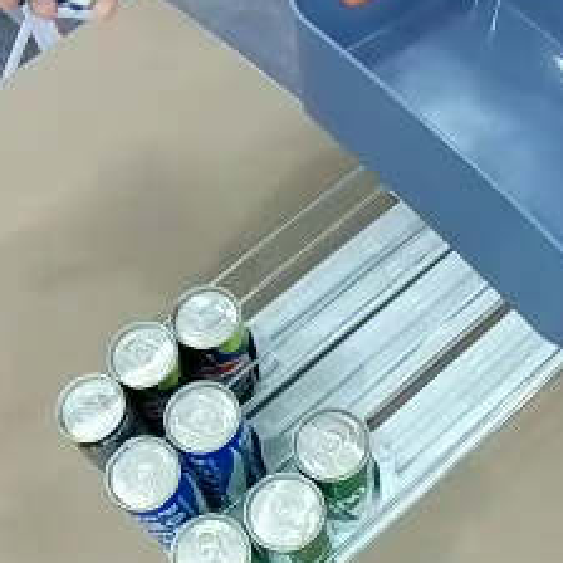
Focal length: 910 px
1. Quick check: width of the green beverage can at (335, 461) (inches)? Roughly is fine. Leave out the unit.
2
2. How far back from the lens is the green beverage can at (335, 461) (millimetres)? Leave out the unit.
578
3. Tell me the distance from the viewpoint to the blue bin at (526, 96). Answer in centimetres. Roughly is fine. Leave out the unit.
58
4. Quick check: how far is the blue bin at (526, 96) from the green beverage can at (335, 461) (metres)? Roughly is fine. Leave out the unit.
0.28
